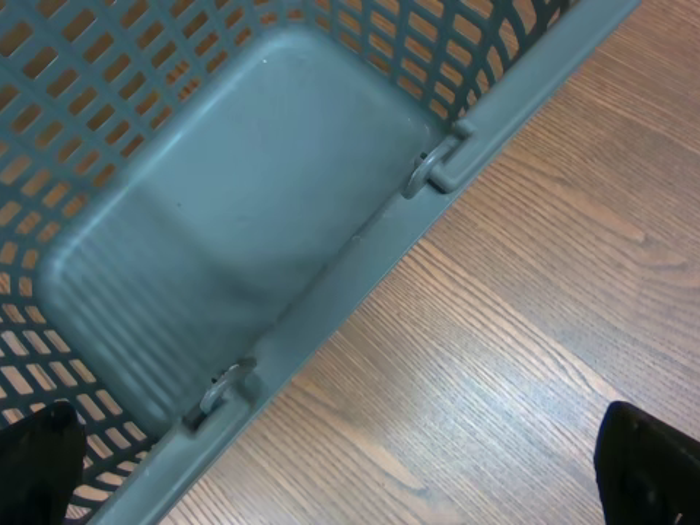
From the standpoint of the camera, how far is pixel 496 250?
427 mm

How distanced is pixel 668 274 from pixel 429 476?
0.26 m

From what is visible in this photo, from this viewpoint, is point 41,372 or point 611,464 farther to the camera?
point 41,372

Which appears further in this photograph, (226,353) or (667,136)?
(667,136)

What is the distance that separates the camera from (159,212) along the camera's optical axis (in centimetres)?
43.2

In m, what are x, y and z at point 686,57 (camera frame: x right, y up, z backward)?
(0.308, 0.189, -0.455)

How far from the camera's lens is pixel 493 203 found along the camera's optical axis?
1.431ft

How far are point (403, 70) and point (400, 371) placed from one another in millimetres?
257

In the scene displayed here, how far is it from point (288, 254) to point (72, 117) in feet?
0.67

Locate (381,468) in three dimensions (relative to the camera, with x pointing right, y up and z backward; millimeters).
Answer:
(25, -172, -395)

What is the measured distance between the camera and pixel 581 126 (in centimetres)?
44.7

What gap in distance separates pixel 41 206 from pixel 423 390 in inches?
14.14

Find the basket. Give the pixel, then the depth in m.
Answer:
(215, 219), 0.429 m

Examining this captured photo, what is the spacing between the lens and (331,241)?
0.42 meters

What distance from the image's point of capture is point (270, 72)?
452mm

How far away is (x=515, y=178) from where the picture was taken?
440 mm

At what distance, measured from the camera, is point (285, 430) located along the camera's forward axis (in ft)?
1.33
